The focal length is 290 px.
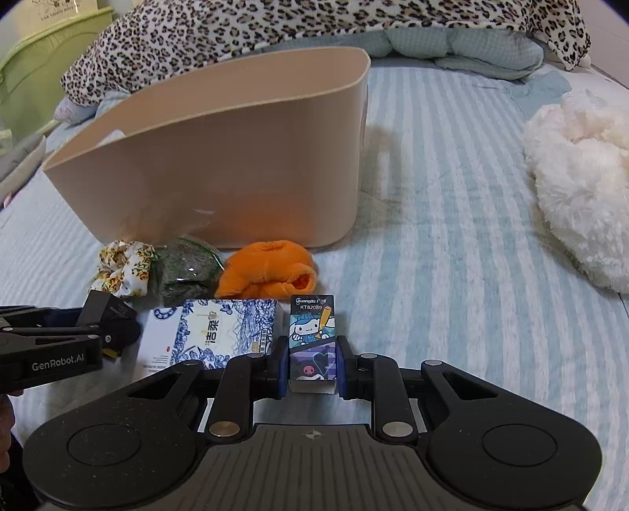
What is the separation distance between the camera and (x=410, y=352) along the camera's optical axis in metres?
0.16

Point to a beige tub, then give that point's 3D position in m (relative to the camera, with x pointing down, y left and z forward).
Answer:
(235, 157), at (-0.065, 0.043, 0.146)

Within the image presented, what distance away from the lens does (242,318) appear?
0.16 meters

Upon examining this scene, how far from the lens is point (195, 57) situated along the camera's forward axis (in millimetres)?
555

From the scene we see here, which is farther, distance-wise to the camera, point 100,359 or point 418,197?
point 418,197

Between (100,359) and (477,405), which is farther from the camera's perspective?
(100,359)

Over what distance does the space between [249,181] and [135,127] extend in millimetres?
273

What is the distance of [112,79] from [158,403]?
1.01m

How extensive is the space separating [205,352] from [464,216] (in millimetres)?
216

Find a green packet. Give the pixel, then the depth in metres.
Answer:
(184, 267), 0.180 metres

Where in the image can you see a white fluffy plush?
(581, 181)

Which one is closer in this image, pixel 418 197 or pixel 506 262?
pixel 506 262

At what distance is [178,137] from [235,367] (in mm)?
125

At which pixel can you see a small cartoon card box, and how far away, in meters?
[312,342], 0.129 meters

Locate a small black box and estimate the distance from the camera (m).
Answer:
(107, 314), 0.160 m

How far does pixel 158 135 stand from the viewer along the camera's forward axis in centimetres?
13.3

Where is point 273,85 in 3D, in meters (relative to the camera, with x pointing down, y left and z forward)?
(-0.213, 0.045, 0.277)

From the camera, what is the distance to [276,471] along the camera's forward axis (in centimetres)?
4.6

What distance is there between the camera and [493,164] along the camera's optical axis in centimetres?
25.6

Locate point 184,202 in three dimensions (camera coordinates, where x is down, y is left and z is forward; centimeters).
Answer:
(-4.9, 8.6, 17.8)

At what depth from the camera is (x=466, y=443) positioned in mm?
48

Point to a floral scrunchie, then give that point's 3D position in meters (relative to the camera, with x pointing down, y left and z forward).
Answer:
[124,265], at (-0.008, 0.148, 0.195)

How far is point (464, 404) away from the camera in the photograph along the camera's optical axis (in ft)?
0.20
